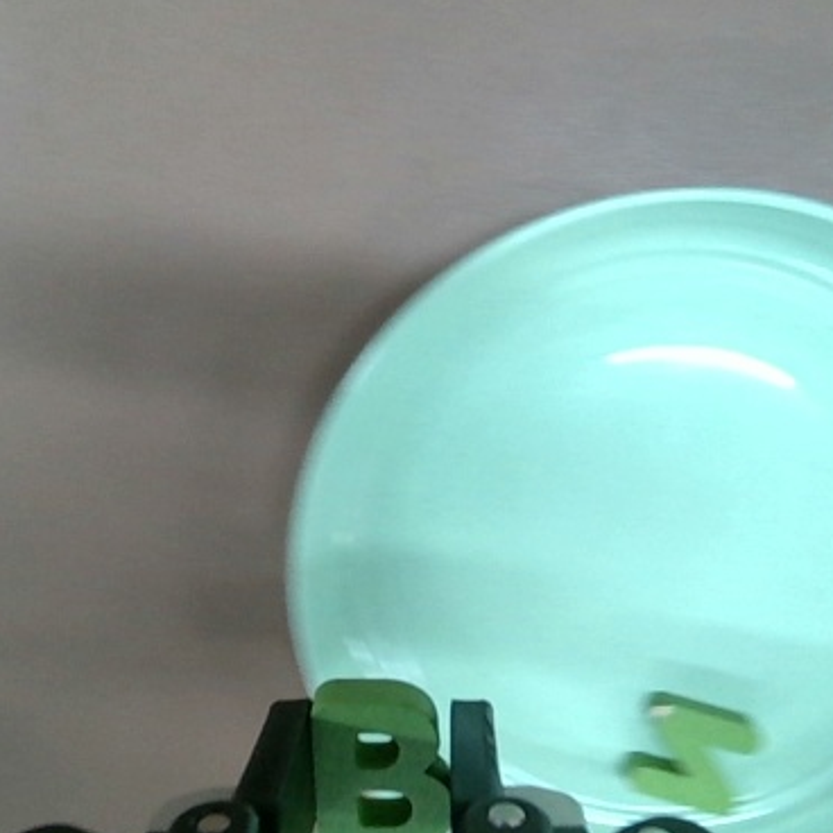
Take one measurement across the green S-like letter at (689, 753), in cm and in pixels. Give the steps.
Physical size ≈ 3.0 cm
Edges: (674, 800), (707, 703)
Size in pixels = √((707 - 674)² + (800 - 703)²) = 102 px
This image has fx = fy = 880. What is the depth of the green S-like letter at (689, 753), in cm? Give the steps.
Depth = focal length · physical size / size in pixels = 880 · 3.0 / 102 = 25.9 cm
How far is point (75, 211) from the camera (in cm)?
23.5
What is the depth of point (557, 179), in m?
0.227
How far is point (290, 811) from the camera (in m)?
0.131
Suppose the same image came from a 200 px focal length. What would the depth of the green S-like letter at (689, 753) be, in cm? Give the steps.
Depth = focal length · physical size / size in pixels = 200 · 3.0 / 102 = 5.9 cm
